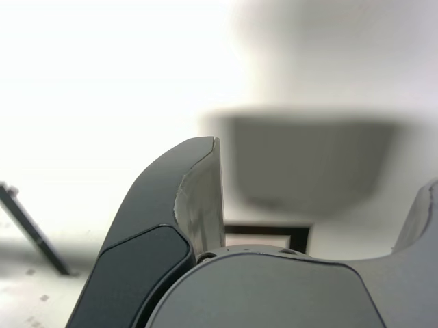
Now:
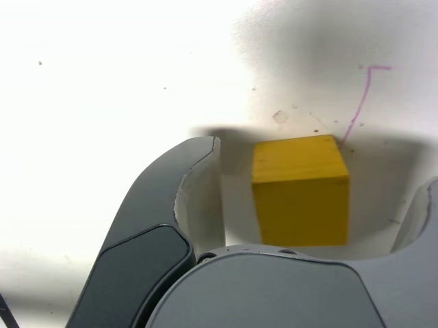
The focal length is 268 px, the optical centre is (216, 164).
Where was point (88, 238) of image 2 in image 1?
[98, 94]
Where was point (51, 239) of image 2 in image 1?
[57, 114]
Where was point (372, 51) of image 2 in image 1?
out of view
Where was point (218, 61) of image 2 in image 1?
out of view
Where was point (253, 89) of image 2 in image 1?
out of view
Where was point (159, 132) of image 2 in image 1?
out of view
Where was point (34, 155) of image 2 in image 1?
out of view
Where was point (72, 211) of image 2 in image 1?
[68, 51]
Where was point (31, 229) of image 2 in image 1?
[31, 105]
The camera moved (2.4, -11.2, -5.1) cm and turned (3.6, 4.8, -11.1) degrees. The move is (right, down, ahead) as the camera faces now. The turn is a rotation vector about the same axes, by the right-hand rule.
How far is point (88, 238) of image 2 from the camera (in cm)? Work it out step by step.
In image 1: (98, 94)
Lens distortion: small
Corrected for the turn = (98, 94) rotated by (-3.6, -4.8, 11.1) degrees = (87, 85)
Shift in y = 85 - 238 = -153 px
Pixels from centre = 85 - 164 = -79 px
Depth = (focal length * move down - pixels from centre * move ahead) / shift = (268 * (-11.2) - (-79) * (-5.1)) / (-153) = (-3001.6 - 402.9) / (-153) = -3404.5 / (-153) = 22.3 cm
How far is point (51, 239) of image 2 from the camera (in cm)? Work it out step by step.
In image 1: (57, 114)
Lens distortion: small
Corrected for the turn = (57, 114) rotated by (-3.6, -4.8, 11.1) degrees = (39, 96)
Shift in y = 96 - 239 = -143 px
Pixels from centre = 96 - 164 = -68 px
Depth = (focal length * move down - pixels from centre * move ahead) / shift = (268 * (-11.2) - (-68) * (-5.1)) / (-143) = (-3001.6 - 346.8) / (-143) = -3348.4 / (-143) = 23.4 cm
